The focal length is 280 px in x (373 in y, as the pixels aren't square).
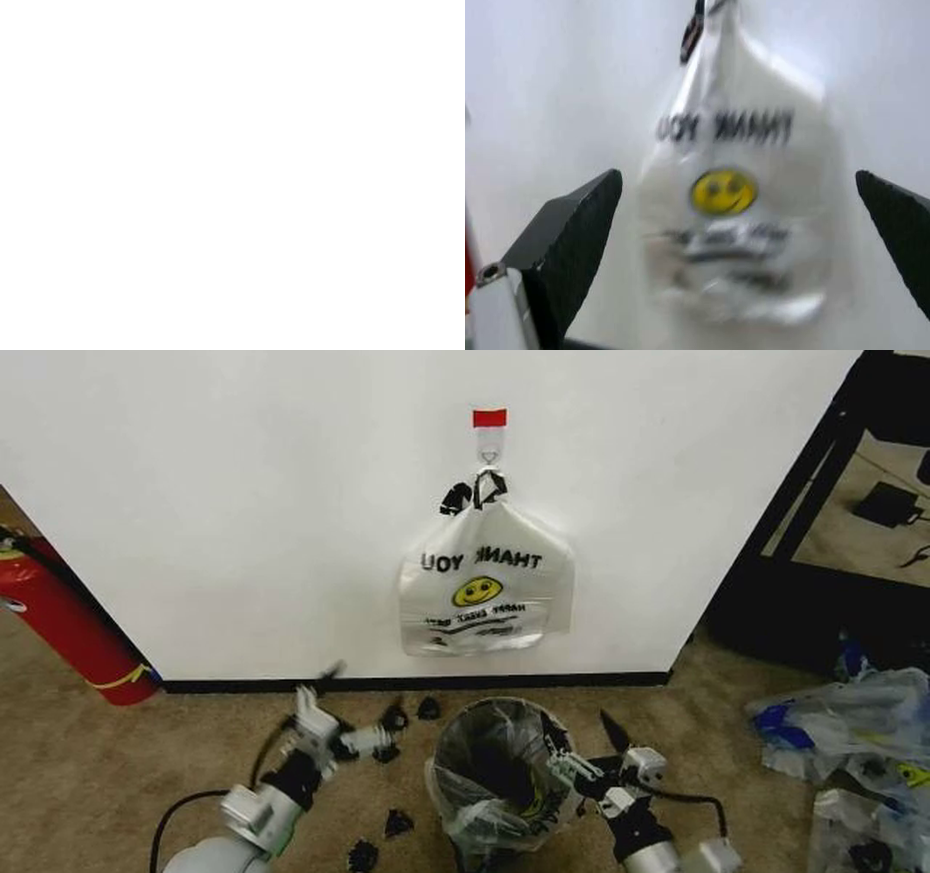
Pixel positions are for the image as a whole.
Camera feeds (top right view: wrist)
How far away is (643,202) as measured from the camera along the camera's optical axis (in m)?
0.509

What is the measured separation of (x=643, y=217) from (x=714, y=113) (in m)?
0.192

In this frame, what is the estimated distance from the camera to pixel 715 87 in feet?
1.485

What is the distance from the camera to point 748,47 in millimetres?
430

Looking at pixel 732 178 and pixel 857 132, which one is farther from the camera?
pixel 732 178

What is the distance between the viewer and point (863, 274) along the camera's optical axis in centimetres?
43.5

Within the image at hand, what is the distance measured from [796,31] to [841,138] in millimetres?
136

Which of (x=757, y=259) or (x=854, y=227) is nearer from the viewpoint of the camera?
(x=854, y=227)

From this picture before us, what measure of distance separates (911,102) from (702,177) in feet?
1.029

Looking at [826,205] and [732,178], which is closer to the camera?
[826,205]

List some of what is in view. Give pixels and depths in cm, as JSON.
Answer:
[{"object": "white THANK YOU bag", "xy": [728, 197], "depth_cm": 47.7}]

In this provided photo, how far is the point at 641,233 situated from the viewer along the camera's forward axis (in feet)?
1.715

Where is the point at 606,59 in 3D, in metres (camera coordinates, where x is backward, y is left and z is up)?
(-0.541, 0.175, 0.165)

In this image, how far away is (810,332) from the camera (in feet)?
1.599

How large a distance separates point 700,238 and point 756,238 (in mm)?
94

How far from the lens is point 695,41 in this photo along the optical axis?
464 mm

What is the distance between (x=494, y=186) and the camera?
2.421ft

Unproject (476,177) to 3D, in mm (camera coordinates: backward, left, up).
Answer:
(-758, 586, -5)
